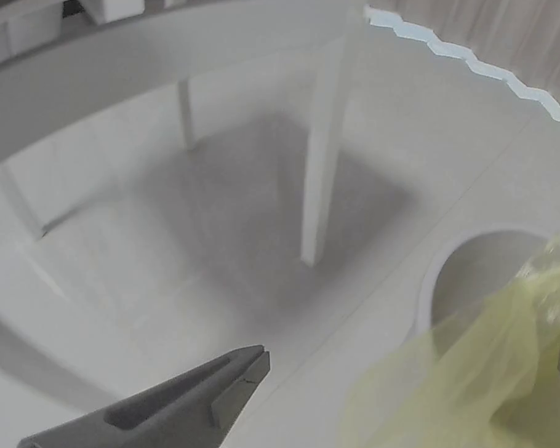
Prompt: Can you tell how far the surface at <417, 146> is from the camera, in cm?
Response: Roughly 70.9 centimetres.

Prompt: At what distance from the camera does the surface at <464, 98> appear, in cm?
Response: About 89.7 centimetres from the camera.

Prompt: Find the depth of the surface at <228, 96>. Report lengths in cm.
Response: Roughly 83.3 centimetres.

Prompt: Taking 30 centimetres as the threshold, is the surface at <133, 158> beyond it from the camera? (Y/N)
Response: Y.

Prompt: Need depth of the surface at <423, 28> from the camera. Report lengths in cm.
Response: Its depth is about 125.4 centimetres.

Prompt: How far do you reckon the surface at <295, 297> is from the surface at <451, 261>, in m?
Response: It's about 0.275 metres.

